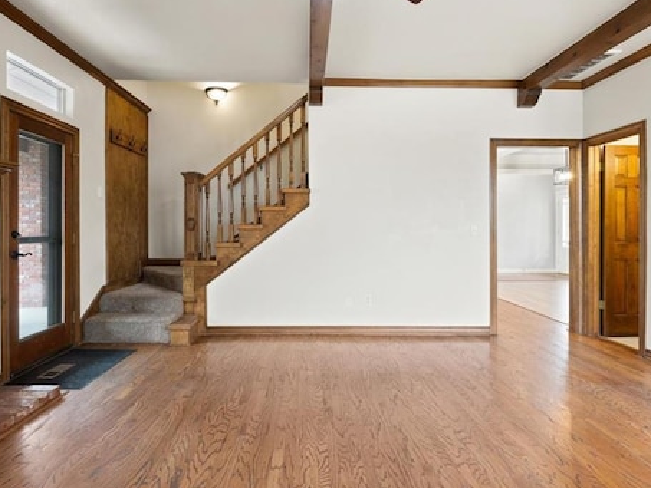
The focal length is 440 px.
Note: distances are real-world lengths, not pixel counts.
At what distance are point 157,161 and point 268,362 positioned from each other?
140 inches

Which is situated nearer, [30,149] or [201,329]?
[30,149]

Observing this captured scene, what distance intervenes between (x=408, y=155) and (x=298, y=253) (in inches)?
62.2

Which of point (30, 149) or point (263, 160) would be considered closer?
point (30, 149)

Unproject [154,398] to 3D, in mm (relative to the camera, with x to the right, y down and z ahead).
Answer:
(-1156, 1044, 3067)

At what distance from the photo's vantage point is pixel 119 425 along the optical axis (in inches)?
105

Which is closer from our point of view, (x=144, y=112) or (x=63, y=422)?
(x=63, y=422)

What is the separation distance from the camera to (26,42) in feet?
11.1

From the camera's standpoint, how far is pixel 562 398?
9.76 feet

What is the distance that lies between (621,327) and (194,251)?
181 inches

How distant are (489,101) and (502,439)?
138 inches

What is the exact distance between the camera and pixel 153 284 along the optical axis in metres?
5.43

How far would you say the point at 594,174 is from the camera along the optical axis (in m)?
4.57

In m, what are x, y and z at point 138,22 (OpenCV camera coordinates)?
(-1.42, -1.70, 3.33)

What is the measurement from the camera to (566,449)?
90.0 inches

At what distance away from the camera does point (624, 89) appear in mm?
3973

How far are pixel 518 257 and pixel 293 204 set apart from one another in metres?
8.13

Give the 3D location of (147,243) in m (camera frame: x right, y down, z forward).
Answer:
(-2.37, -0.02, 5.94)

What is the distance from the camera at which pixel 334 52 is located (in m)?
3.88

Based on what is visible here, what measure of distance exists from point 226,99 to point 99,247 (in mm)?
2659

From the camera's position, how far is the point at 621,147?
454cm

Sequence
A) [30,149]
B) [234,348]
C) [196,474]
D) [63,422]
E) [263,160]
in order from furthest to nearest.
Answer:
[263,160] > [234,348] > [30,149] > [63,422] > [196,474]

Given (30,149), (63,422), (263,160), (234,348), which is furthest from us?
(263,160)
